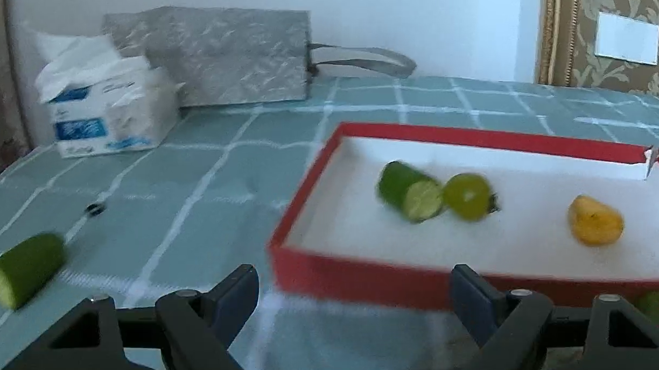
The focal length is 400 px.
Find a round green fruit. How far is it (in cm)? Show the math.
Location: (468, 197)
Endpoints: (459, 173), (477, 220)
Apparent size = sqrt((477 - 459)**2 + (220 - 173)**2) = 50 px
Actual size ~ 3.4 cm
Depth = focal length * actual size / apparent size = 400 * 3.4 / 50 = 27.2 cm
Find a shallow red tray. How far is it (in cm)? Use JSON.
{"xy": [499, 134], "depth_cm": 34.4}
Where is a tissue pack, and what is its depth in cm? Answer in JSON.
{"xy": [100, 108], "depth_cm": 35.6}
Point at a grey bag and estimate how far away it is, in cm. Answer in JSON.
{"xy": [219, 54], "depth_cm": 47.7}
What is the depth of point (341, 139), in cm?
36.0
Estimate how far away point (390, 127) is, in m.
0.359
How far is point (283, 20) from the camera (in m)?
0.467
